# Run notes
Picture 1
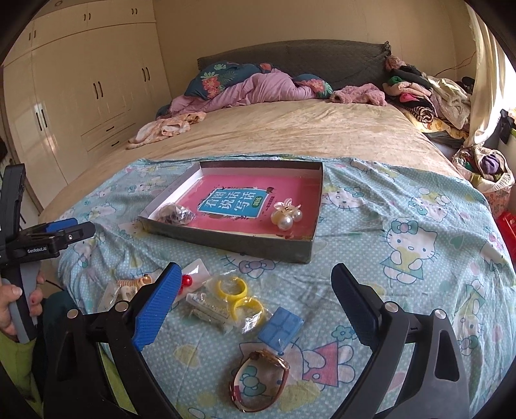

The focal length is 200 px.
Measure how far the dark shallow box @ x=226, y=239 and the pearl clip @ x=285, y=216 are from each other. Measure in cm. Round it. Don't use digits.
nine centimetres

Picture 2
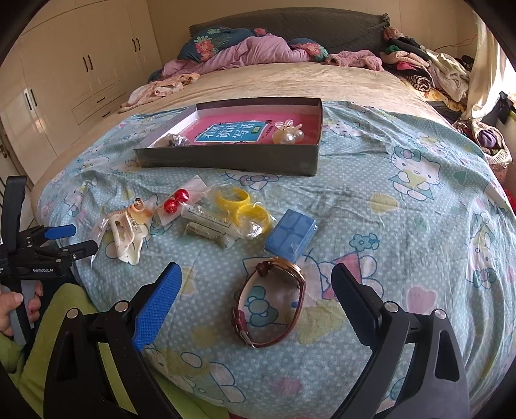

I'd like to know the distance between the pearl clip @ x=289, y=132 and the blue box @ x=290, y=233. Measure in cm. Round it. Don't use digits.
sixteen centimetres

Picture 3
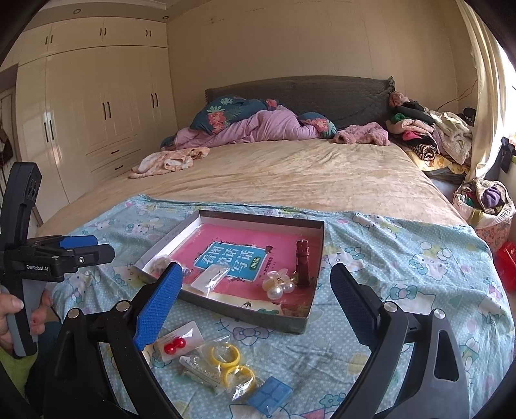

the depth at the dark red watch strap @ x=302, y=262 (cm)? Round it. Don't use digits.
twenty-six centimetres

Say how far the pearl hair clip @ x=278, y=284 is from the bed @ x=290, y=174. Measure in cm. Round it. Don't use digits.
fifty-four centimetres

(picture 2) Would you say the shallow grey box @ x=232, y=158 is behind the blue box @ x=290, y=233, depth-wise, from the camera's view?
yes

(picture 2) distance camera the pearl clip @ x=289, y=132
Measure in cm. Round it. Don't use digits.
twenty-six centimetres

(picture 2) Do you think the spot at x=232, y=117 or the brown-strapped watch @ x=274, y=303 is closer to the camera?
the brown-strapped watch @ x=274, y=303

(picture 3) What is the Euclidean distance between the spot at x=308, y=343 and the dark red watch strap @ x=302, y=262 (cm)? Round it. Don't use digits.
eleven centimetres

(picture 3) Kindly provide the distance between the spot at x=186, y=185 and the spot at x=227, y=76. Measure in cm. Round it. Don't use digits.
two hundred eight centimetres

